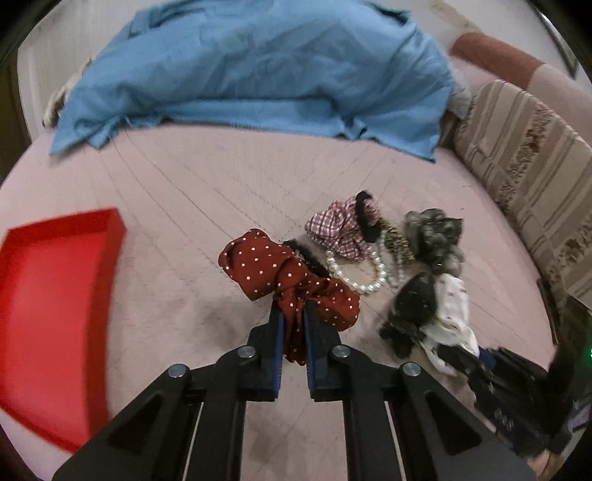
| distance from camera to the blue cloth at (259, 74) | 0.35 m. |
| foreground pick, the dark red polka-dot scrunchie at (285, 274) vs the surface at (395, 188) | The dark red polka-dot scrunchie at (285, 274). |
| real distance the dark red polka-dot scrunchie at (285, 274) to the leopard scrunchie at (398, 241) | 0.16 m. |
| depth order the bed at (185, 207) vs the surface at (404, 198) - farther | The surface at (404, 198). |
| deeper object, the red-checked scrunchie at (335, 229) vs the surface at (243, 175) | The surface at (243, 175). |
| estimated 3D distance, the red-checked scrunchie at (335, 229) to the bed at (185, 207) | 0.17 m. |
